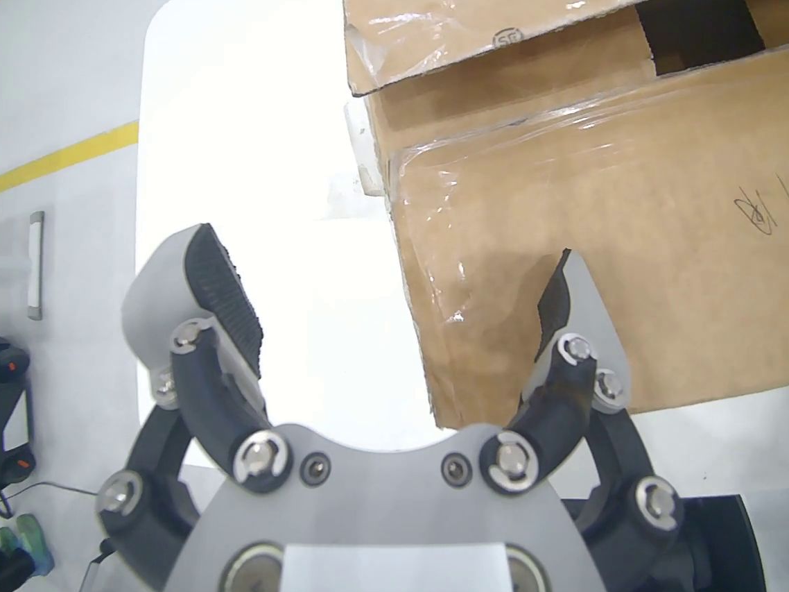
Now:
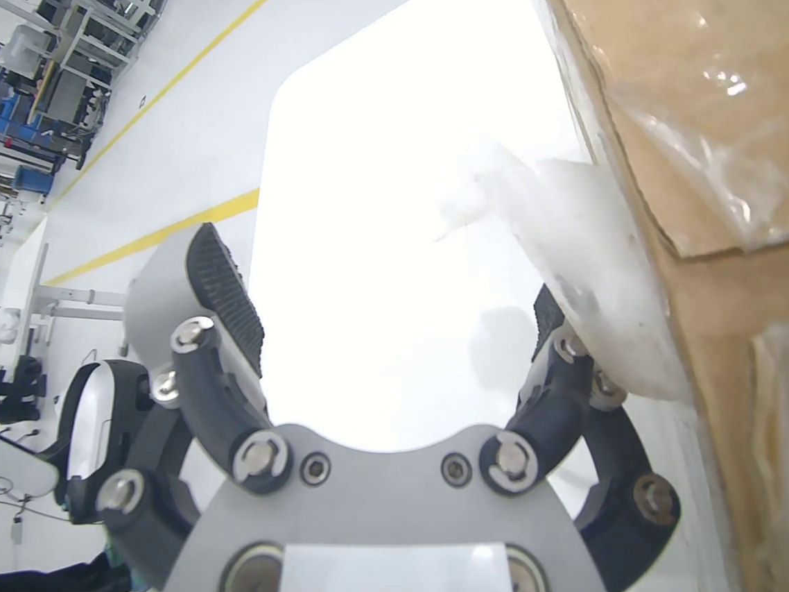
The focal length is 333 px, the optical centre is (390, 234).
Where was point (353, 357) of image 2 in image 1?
[246, 262]
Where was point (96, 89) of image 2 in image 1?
out of view
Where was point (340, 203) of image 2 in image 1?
[227, 134]
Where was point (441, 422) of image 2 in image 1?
[317, 296]
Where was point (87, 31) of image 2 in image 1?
out of view
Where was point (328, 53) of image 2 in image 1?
out of view
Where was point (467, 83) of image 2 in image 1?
[336, 36]
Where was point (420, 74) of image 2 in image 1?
[297, 21]
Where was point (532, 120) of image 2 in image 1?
hidden
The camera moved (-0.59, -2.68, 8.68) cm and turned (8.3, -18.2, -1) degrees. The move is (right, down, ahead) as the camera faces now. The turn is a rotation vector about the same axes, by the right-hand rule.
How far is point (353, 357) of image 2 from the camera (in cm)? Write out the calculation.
Match in image 1: (246, 262)
Lens distortion: small
With the camera's turn undone = (246, 262) rotated by (-8.3, 18.2, 1) degrees = (357, 306)
Disparity in y = 306 - 357 = -51 px
Pixels from centre = 306 - 234 = 72 px
Depth = (focal length · move down - pixels from centre · move ahead) / disparity = (333 · (-2.68) - 72 · 8.68) / (-51) = (-892.44 - 624.96) / (-51) = -1517.4 / (-51) = 29.8 cm
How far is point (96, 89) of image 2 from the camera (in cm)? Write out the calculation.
Match in image 1: out of view, so can't triangulate
Depth ≈ 377.8 cm
